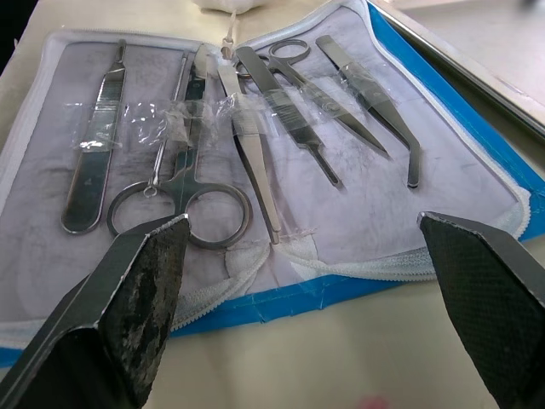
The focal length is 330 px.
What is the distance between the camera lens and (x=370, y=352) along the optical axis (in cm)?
8.2

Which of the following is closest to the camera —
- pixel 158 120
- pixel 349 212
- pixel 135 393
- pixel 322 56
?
pixel 135 393

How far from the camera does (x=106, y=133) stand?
133 mm

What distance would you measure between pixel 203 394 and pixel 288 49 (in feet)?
0.56

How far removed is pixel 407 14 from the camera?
222 millimetres

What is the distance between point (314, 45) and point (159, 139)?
0.357 ft

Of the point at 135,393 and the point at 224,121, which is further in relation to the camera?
the point at 224,121

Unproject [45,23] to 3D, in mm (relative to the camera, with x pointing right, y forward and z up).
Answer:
(-162, 235, 128)

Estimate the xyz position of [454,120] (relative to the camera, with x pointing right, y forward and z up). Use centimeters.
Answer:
(7.4, 13.4, 3.3)

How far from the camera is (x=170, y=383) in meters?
0.08

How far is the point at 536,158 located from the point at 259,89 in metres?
0.12

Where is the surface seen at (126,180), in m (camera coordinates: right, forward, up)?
(-0.052, 0.118, 0.008)

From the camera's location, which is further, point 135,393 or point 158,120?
point 158,120

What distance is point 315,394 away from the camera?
78 mm

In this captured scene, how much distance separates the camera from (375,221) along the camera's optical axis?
0.348 ft

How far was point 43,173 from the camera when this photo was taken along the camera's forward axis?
0.385 feet

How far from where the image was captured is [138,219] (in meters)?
0.11

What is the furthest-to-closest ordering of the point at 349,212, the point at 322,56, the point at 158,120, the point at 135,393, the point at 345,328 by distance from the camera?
the point at 322,56 → the point at 158,120 → the point at 349,212 → the point at 345,328 → the point at 135,393

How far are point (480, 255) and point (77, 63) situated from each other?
195 mm

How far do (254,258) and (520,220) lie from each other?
81 mm

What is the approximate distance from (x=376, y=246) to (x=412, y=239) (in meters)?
0.01

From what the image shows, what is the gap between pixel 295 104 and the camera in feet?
0.48

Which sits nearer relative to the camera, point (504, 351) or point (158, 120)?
point (504, 351)
